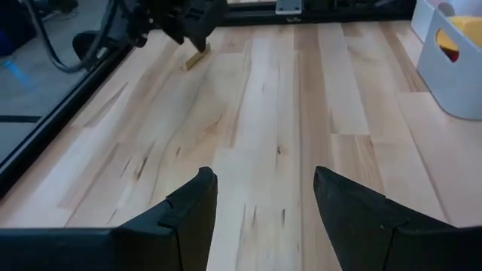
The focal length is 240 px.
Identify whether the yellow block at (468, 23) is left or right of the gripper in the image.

right

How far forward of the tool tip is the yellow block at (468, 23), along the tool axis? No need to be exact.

8 in

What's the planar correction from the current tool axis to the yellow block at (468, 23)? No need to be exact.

right: 10 in / up: 3 in

